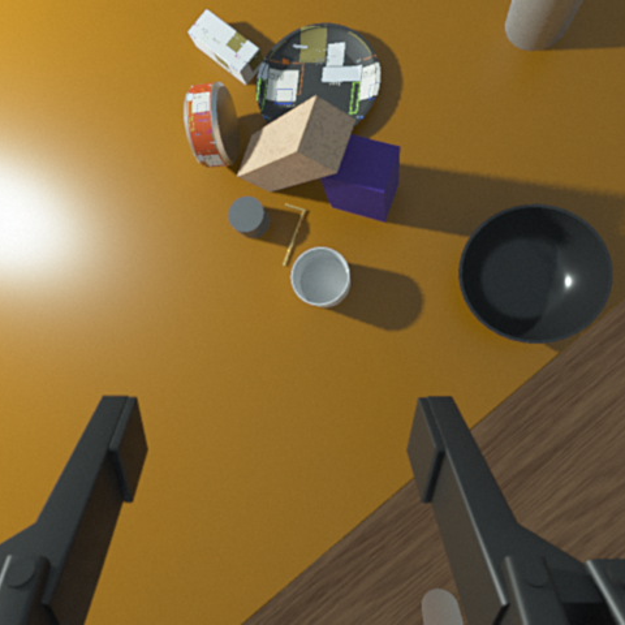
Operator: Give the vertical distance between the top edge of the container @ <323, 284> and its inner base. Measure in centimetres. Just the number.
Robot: 3.3
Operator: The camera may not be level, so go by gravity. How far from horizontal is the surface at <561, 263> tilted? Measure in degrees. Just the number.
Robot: 40
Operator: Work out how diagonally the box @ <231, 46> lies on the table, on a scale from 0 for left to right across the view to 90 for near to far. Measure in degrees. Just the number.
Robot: 42
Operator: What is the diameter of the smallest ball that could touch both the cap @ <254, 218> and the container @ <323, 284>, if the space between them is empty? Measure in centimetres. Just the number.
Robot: 6.2
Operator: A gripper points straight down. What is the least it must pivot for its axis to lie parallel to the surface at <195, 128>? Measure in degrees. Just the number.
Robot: 61
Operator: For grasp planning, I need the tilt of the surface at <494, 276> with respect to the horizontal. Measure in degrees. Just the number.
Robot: 4
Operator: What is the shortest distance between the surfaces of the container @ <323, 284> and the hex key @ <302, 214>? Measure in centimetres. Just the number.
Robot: 2.2
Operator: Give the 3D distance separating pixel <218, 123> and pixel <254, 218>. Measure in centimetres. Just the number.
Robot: 10.2
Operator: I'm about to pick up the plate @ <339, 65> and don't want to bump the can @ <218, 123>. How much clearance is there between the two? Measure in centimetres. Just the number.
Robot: 2.6
